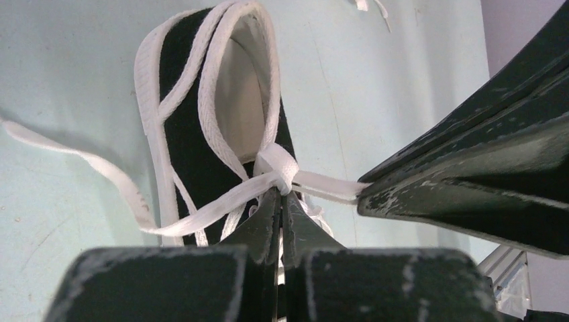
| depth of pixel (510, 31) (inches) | 22 |
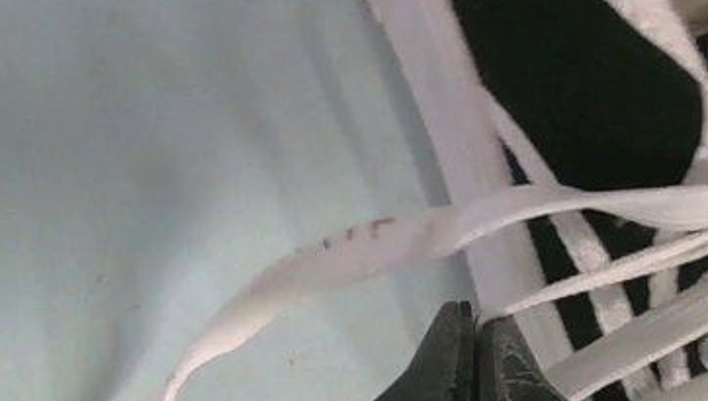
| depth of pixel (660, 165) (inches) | 5 |
